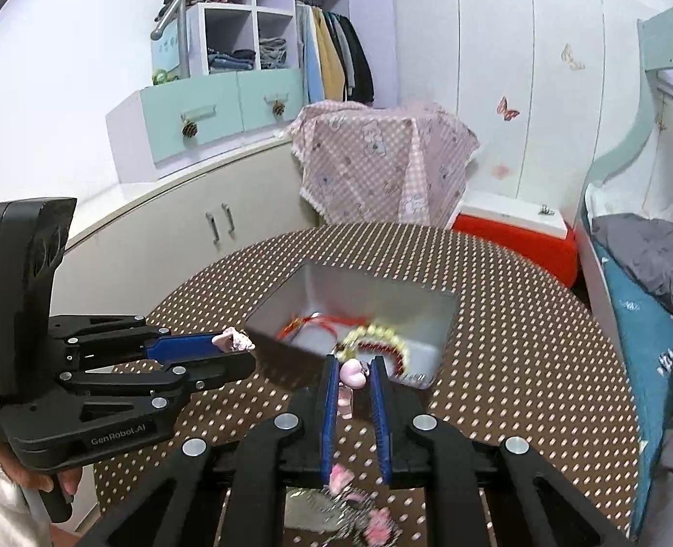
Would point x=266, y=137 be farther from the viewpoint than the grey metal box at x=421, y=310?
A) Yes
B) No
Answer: A
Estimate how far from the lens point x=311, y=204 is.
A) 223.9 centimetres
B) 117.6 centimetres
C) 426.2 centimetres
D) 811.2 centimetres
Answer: B
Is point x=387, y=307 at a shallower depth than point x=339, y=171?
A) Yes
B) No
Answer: A
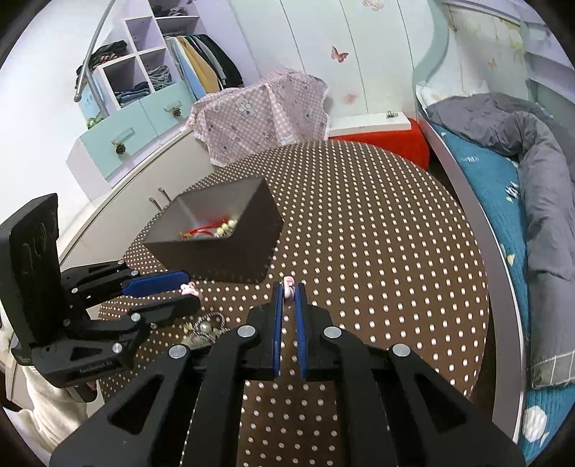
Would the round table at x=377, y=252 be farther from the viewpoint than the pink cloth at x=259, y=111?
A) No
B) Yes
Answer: A
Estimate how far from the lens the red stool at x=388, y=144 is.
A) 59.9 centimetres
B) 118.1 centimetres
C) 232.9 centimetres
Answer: B
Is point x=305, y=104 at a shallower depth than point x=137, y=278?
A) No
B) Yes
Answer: A
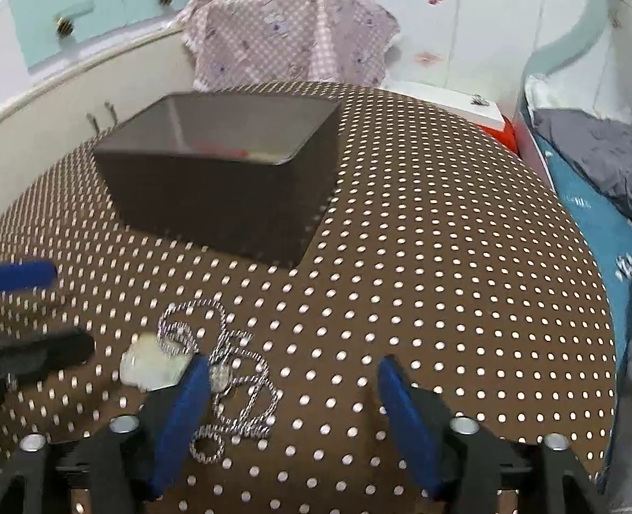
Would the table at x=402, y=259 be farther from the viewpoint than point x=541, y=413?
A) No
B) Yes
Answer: B
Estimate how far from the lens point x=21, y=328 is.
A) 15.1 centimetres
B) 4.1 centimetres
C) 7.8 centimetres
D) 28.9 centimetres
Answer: A
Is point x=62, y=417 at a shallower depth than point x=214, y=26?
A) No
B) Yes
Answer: B
